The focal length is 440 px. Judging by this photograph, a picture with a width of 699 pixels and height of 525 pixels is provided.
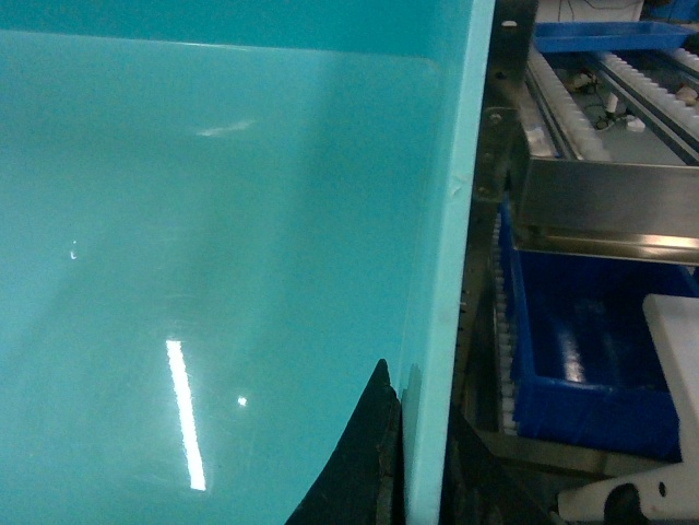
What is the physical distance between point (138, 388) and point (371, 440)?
126mm

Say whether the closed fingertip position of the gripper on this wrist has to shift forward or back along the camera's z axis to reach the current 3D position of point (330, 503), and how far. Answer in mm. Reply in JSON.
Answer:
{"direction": "back", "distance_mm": 40}

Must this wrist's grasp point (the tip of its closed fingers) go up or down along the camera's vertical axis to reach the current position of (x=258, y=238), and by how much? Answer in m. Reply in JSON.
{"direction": "up", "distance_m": 0.035}

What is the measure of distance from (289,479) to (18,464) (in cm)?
10.1

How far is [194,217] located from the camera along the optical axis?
0.180m

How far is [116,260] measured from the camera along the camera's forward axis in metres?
0.178

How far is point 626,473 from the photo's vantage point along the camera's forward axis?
772 mm

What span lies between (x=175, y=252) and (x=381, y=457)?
0.138 metres

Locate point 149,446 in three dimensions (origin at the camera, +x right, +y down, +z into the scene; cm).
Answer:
(-7.6, 6.4, 15.8)

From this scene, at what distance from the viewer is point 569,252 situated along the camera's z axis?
440 mm

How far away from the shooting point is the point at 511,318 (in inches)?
37.85

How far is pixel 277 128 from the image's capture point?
0.607ft

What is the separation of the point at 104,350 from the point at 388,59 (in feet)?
0.539

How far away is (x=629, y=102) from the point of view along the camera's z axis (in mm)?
772

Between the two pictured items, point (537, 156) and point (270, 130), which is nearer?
point (270, 130)

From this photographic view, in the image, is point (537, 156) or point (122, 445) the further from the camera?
point (537, 156)

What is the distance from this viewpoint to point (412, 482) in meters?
0.069

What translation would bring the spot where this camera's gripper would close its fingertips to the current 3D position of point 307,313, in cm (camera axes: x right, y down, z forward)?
(-2.9, -0.6, 6.7)

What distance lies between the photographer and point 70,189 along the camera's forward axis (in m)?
0.187

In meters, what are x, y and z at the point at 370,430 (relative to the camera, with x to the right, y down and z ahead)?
(0.002, 0.027, 0.074)

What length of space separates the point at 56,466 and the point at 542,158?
39.4 cm

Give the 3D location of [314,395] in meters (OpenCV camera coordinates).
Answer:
(-0.017, 0.046, 0.159)

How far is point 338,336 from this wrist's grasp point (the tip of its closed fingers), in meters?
0.066

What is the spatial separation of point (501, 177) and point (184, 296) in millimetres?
456
